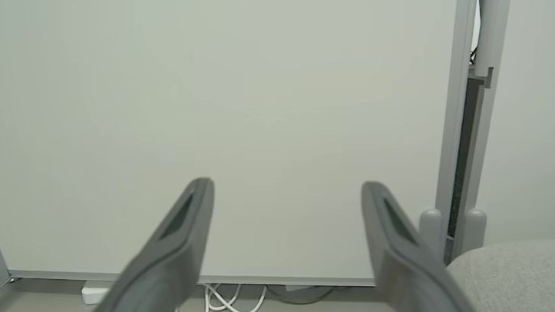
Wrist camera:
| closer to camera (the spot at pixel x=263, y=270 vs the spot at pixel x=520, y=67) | The spot at pixel x=520, y=67 |
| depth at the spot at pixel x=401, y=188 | 0.681 metres |
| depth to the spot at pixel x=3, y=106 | 0.721 metres |
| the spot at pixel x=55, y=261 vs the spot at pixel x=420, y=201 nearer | The spot at pixel x=420, y=201 |
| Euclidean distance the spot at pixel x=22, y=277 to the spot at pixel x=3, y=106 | 0.415 metres |
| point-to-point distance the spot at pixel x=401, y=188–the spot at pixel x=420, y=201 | 0.047 metres |
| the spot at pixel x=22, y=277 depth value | 0.874 metres |
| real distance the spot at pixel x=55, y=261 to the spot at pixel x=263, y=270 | 0.474 metres |
